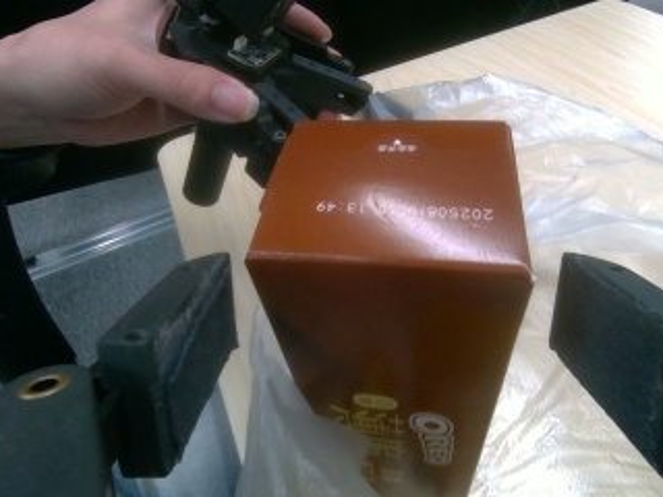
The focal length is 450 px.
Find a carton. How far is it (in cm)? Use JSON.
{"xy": [394, 218], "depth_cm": 8.6}
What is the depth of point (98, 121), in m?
0.24
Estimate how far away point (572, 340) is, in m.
0.10
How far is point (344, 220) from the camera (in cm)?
8.7
